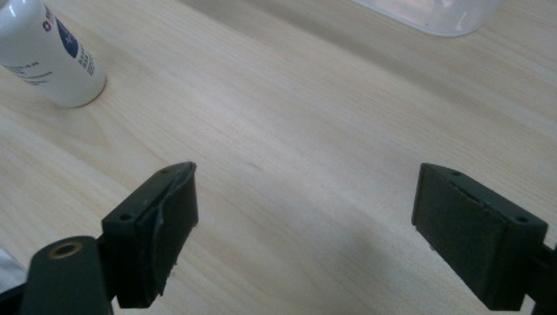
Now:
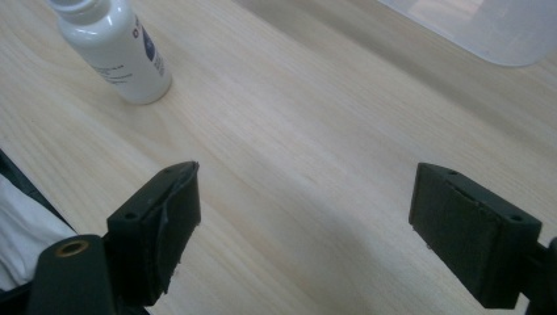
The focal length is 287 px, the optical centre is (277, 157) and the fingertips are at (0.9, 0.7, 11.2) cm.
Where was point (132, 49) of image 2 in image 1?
[45, 44]
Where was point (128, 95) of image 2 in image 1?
[55, 97]
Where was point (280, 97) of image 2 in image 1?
[220, 88]
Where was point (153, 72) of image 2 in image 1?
[79, 71]
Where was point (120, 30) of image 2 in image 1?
[26, 22]
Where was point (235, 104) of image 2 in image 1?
[174, 98]
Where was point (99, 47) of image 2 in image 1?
[4, 42]
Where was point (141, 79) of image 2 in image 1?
[65, 78]
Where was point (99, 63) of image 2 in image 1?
[10, 61]
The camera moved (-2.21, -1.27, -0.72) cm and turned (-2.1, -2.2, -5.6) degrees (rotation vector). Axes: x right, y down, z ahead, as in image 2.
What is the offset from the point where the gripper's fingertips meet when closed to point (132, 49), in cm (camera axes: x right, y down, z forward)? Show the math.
In image 1: (45, 44)
Lens distortion: small
With the camera's turn undone = (45, 44) rotated by (2.1, 2.2, 5.6) degrees = (71, 14)
Disparity in x = 71 - 132 = -61 px
Pixels from centre = 71 - 277 = -206 px
Depth = (focal length × move right - pixels from centre × move ahead) / disparity = (287 × (-2.21) - (-206) × (-0.72)) / (-61) = (-634.27 - 148.32) / (-61) = -782.59 / (-61) = 12.8 cm
Right of the camera = (x - centre x) × depth / focal length = (132 - 277) × 12.8 / 287 = -6.5 cm
Down from the camera = (y - centre y) × depth / focal length = (49 - 157) × 12.8 / 287 = -4.8 cm
From the fingertips = (right, down, depth) - fingertips = (-6.5, -4.8, 12.8) - (0.9, 0.7, 11.2) = (-7.4, -5.5, 1.6) cm
Between the fingers? no
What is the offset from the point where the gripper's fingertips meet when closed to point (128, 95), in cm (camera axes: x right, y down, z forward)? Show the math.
In image 1: (55, 97)
Lens distortion: small
With the camera's turn undone = (55, 97) rotated by (2.1, 2.2, 5.6) degrees = (77, 67)
Disparity in x = 77 - 128 = -51 px
Pixels from centre = 77 - 277 = -200 px
Depth = (focal length × move right - pixels from centre × move ahead) / disparity = (287 × (-2.21) - (-200) × (-0.72)) / (-51) = (-634.27 - 144) / (-51) = -778.27 / (-51) = 15.3 cm
Right of the camera ≈ -8.1 cm
Down from the camera ≈ -3.3 cm
From the fingertips = (right, down, depth) - fingertips = (-8.1, -3.3, 15.3) - (0.9, 0.7, 11.2) = (-9.0, -4.0, 4.1) cm
Between the fingers? no
